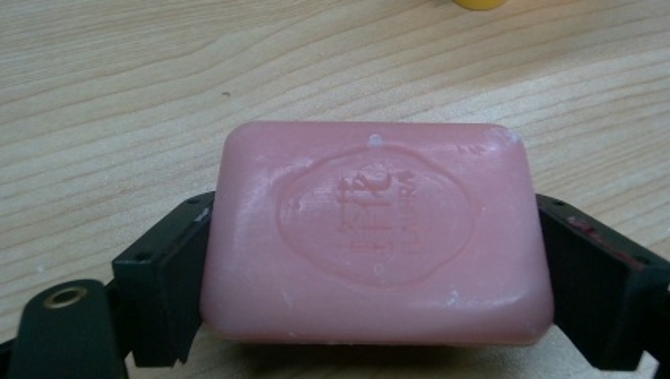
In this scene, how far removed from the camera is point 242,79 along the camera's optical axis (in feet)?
0.402

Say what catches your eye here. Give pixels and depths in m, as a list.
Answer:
- pink soap bar (378, 232): 0.071 m

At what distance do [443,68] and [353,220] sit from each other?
0.265 feet

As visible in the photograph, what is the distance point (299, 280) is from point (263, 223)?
1.4 centimetres

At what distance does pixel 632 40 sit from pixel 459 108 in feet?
0.248

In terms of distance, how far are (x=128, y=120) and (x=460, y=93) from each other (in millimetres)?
116

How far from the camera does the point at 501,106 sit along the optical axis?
0.118 meters

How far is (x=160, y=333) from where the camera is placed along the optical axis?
2.52 inches

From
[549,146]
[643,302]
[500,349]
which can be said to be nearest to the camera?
[643,302]

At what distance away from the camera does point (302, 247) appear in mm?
71

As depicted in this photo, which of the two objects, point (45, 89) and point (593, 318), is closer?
point (593, 318)

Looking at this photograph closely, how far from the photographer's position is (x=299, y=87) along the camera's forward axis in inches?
4.78

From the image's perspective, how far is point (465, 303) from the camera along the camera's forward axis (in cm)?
6.7

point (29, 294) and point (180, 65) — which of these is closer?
point (29, 294)

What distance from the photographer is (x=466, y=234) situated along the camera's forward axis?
0.235ft

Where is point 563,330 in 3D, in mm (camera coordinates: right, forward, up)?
(50, 74, -31)

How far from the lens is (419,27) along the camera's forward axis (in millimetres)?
131

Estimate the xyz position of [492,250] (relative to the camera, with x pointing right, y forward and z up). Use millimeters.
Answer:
(33, 71, -13)
